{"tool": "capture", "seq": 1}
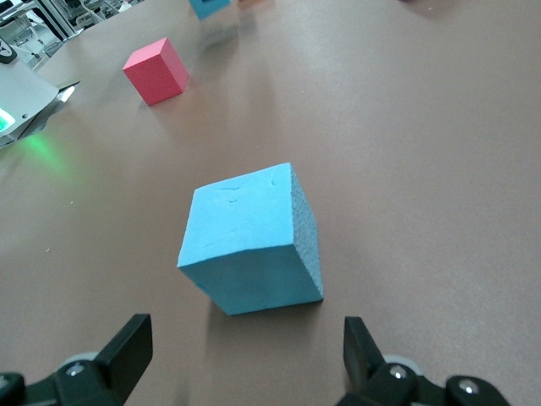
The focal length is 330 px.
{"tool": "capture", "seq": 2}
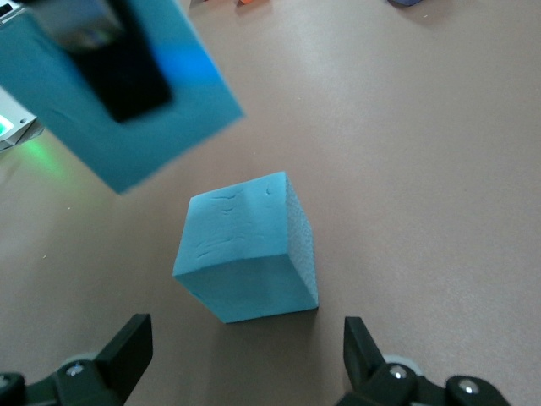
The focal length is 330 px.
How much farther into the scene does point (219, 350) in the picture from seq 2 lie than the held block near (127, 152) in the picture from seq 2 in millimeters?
42 mm.
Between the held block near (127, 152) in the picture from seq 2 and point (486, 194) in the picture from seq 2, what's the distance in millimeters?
It comes to 208 mm.
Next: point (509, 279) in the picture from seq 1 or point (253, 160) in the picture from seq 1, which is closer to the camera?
Should be point (509, 279) in the picture from seq 1.
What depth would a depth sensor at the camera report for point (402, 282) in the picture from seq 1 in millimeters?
Point (402, 282) in the picture from seq 1 sits about 181 mm away.
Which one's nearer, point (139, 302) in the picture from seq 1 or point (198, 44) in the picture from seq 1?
Closer: point (139, 302) in the picture from seq 1
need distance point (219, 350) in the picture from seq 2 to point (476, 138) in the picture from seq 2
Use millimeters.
I'd say 228 mm.
